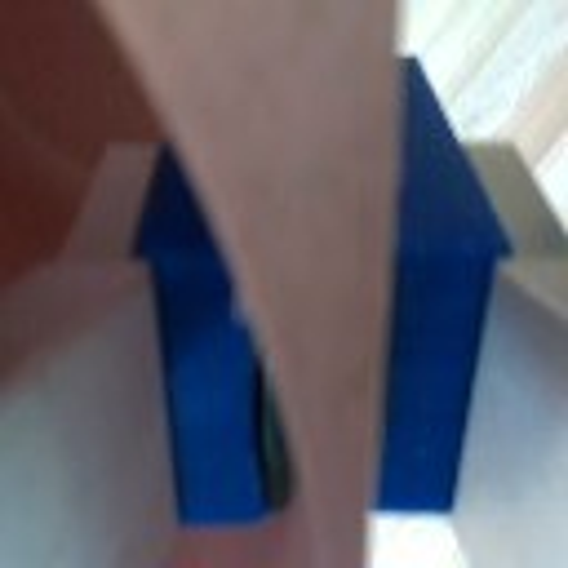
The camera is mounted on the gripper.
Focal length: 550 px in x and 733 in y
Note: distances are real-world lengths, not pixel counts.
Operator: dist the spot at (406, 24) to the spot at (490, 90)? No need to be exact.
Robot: 7 centimeters
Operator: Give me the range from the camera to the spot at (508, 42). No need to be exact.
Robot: 35 centimeters
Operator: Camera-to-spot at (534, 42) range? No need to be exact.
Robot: 36 centimeters
